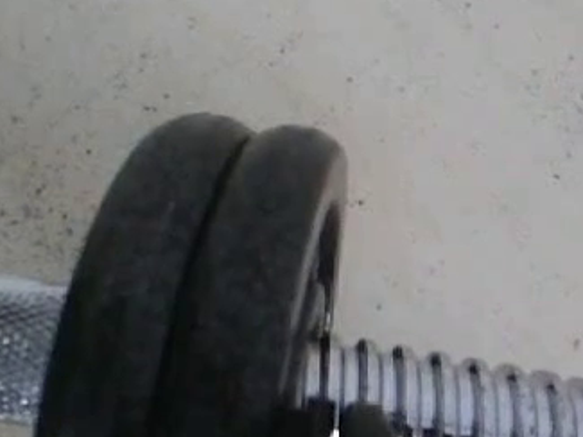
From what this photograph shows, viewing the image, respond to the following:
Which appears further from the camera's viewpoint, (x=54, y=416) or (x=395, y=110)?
(x=395, y=110)

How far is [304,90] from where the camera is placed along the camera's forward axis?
210 mm

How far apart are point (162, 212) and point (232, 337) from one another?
19 millimetres

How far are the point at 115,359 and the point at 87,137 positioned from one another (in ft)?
0.379

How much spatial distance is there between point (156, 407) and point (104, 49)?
13.0 centimetres

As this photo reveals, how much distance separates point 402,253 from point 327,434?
0.329ft

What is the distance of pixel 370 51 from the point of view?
211mm

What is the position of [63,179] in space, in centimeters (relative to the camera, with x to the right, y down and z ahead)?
(-5.3, -0.9, 20.8)

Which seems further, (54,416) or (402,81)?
(402,81)

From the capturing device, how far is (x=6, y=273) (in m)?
0.205

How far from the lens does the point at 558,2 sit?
8.31 inches

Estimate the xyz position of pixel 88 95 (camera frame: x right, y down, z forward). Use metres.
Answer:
(-0.048, -0.029, 0.211)

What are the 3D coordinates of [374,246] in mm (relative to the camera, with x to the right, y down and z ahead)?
(19, 6, 203)

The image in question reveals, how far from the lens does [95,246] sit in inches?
4.36

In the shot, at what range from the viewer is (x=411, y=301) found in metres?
0.201

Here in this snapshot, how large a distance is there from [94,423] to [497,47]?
145 mm

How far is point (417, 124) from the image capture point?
8.17 inches

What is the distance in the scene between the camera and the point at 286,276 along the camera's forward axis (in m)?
0.108

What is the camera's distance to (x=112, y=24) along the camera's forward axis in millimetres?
214

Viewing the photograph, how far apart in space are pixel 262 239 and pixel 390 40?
114 mm

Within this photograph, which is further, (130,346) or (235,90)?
(235,90)
